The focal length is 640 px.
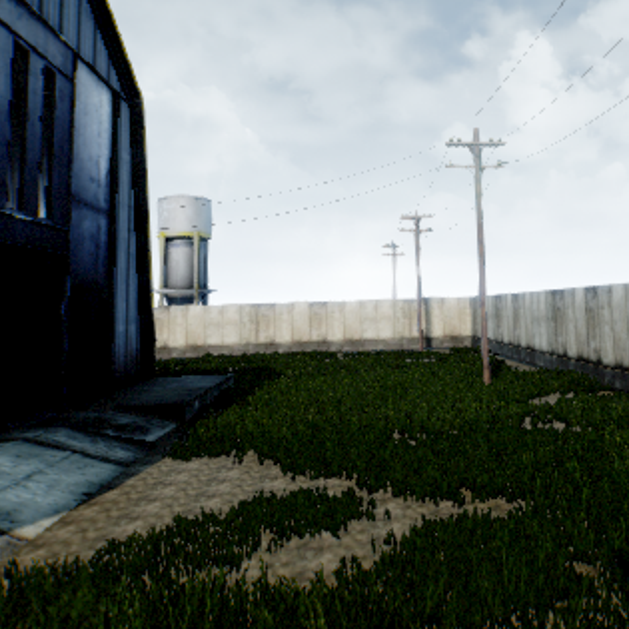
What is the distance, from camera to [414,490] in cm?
1097

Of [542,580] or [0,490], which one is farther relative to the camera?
[0,490]

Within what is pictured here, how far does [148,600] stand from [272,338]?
40.7m

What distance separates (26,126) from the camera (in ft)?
56.1

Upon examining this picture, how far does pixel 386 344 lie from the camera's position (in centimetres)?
4715

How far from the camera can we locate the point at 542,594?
7.06m

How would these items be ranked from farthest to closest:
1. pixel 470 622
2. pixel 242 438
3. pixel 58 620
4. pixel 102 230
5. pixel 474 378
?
1. pixel 474 378
2. pixel 102 230
3. pixel 242 438
4. pixel 58 620
5. pixel 470 622

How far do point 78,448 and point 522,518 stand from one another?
10264mm

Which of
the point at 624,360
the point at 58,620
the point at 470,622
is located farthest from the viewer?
the point at 624,360

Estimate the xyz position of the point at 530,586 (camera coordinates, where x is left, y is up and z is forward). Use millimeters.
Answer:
(-2462, -3012, 7338)

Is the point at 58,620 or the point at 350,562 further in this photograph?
the point at 350,562

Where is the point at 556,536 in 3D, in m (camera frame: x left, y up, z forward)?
(-3.09, -2.77, 8.13)

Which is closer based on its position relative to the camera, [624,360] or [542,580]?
[542,580]

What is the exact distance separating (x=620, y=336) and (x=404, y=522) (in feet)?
46.7

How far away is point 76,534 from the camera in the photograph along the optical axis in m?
11.0

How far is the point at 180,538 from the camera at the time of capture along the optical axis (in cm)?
960

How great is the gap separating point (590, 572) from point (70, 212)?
675 inches

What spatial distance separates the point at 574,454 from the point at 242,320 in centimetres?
3669

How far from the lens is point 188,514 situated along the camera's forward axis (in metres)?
11.5

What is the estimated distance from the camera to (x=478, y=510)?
10414mm

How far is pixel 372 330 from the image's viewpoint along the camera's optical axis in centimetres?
4721

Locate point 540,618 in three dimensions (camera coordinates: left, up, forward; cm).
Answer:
(-229, -300, 655)

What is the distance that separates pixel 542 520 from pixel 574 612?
2.68 metres
